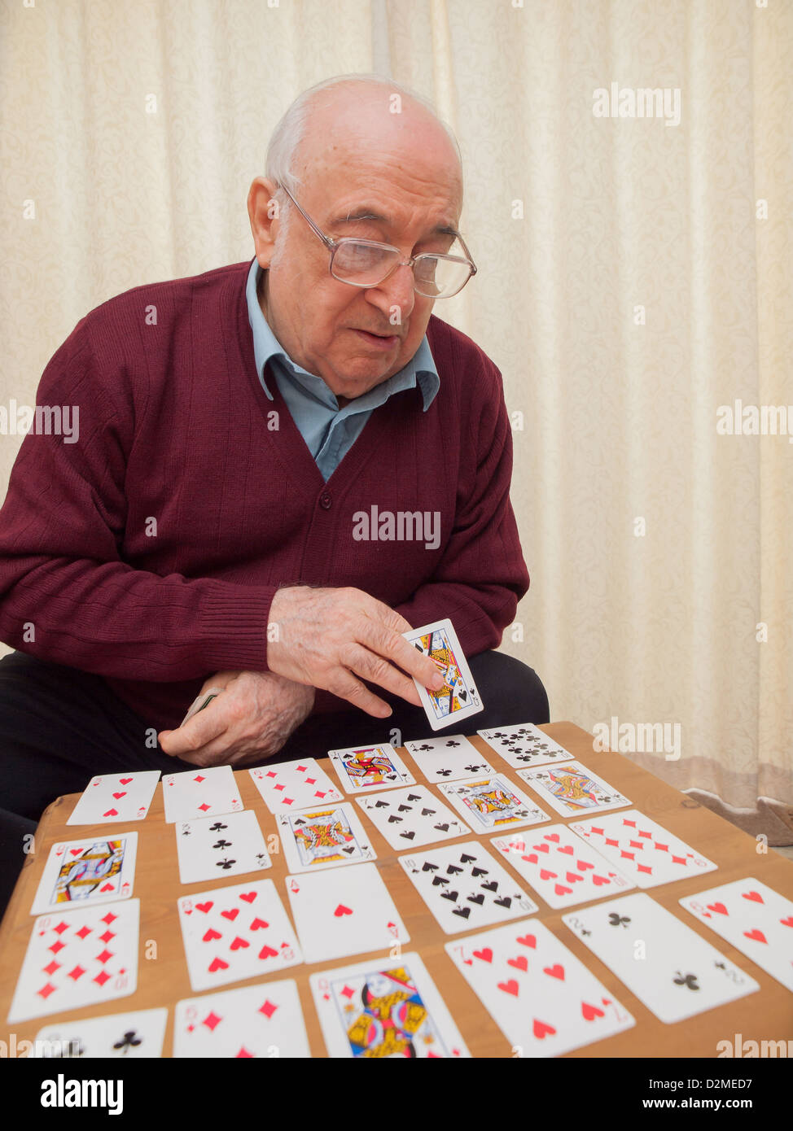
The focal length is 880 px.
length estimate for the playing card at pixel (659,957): 0.09 meters
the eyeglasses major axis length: 0.15 meters
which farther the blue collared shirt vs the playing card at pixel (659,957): the blue collared shirt
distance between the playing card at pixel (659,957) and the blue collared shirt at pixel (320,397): 0.48 meters
